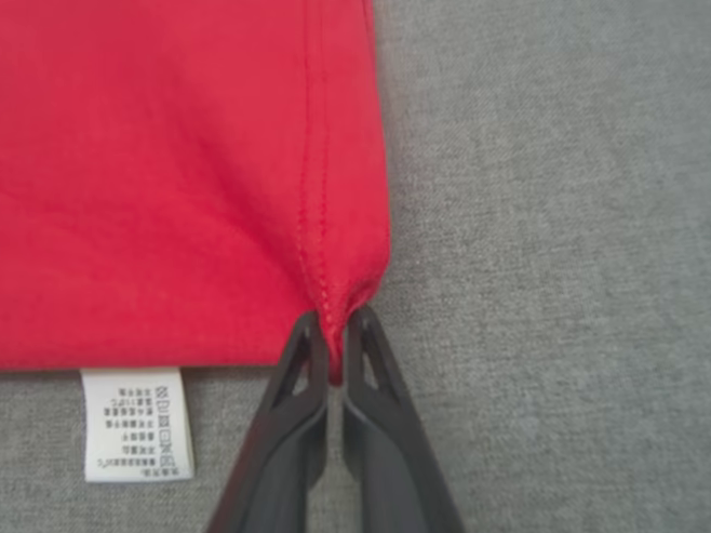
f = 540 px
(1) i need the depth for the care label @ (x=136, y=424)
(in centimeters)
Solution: 11.7
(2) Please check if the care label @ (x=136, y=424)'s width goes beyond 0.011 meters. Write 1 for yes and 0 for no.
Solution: 1
